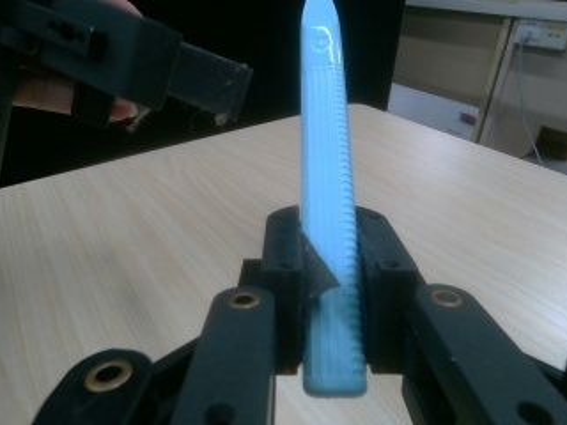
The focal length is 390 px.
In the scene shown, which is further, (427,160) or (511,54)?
(511,54)

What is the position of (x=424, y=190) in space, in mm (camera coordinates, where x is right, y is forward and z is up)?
(144, 390, 23)

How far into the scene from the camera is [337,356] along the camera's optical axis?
7.4cm

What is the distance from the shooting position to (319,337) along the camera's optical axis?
7.6 cm

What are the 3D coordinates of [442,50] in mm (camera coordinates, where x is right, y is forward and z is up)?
(678, 1628, 693)

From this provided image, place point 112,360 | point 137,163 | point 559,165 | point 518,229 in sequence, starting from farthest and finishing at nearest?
point 559,165 > point 137,163 > point 518,229 > point 112,360

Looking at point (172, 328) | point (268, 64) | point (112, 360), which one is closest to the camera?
point (112, 360)

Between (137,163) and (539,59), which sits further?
(539,59)

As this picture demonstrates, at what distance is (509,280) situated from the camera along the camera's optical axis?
0.278 m

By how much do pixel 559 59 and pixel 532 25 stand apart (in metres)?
0.150

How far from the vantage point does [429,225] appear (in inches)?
13.24

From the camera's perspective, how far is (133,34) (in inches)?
4.56

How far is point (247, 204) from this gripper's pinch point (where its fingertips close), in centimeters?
26.0

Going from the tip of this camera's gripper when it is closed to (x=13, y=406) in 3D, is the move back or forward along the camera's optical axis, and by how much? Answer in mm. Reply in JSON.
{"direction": "forward", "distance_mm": 90}

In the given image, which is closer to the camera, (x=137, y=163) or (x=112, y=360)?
(x=112, y=360)

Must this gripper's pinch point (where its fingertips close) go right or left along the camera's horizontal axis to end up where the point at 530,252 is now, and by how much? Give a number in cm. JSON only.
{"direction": "right", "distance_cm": 18.9}

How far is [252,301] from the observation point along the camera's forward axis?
0.066 meters

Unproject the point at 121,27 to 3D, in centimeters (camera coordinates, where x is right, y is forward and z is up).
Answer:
(-4.9, 11.7, 5.6)

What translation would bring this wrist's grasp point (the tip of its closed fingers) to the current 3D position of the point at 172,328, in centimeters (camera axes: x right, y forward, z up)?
(-8.0, 13.2, -6.7)

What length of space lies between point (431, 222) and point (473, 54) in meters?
1.483

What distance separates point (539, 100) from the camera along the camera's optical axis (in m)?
1.398

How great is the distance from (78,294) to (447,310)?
0.271 metres

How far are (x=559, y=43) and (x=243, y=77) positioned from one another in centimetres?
154.7

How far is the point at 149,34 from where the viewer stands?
11.7 cm

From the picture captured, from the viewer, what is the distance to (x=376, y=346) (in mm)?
72

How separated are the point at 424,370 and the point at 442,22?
1843 mm

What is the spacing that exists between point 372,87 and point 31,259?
1246 millimetres
